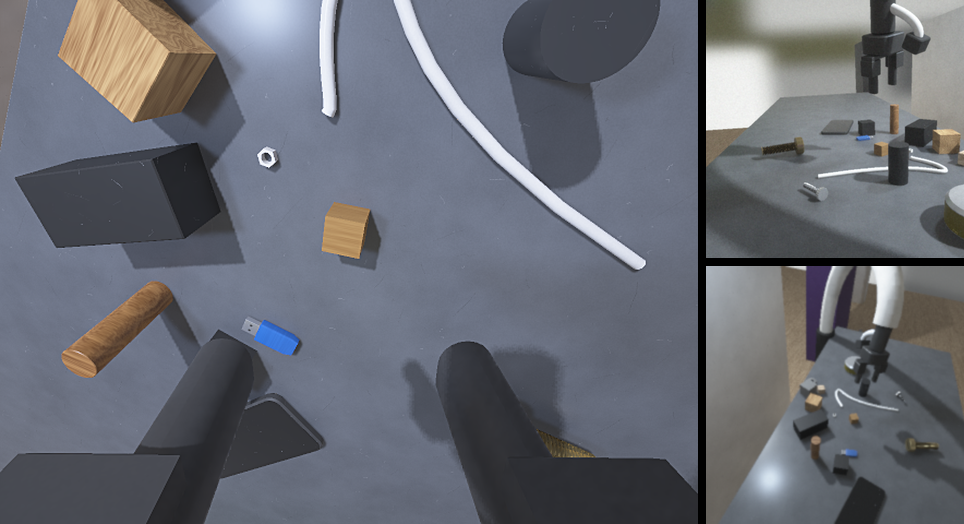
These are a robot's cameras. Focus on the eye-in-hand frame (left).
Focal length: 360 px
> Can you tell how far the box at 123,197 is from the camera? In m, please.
0.19 meters
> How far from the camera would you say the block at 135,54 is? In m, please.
0.16 meters
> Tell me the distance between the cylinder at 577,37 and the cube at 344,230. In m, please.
0.13 meters
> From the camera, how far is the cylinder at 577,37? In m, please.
0.11 meters
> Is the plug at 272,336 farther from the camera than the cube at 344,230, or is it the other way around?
the plug
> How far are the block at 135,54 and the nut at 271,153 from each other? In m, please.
0.07 meters
